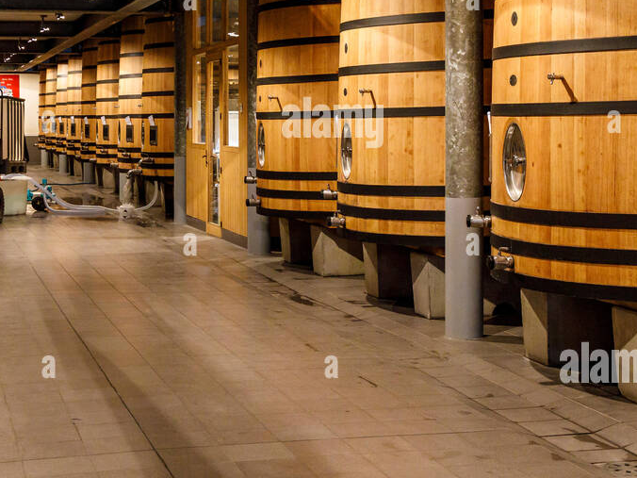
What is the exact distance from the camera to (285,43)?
11.6 m

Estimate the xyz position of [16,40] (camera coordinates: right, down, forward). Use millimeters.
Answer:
(-8600, -5660, 30131)

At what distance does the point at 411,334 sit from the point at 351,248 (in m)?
3.47

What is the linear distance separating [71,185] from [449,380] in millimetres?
24895

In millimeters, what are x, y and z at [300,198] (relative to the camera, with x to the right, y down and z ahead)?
(-197, -437, 11438)

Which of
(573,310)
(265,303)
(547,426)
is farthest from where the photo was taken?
(265,303)

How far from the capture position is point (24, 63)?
39.0 m

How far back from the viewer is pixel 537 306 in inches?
283

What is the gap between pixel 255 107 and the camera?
1306 cm

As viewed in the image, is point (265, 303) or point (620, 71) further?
point (265, 303)

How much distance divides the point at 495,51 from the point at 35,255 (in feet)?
27.4

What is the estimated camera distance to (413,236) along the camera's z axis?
873 cm

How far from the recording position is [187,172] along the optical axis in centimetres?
1786

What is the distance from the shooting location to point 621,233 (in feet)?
19.4

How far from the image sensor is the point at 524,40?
6.43 metres

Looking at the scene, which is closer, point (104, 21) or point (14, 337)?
point (14, 337)

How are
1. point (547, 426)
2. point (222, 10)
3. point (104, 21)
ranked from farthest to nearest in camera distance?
point (104, 21) > point (222, 10) > point (547, 426)

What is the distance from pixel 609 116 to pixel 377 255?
4340mm

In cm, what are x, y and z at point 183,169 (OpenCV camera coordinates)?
(-229, -119, 1807)

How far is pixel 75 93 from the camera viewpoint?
31.1 m

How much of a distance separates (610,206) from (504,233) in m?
0.92

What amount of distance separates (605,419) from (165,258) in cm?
817

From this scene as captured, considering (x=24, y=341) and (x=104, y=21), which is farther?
(x=104, y=21)
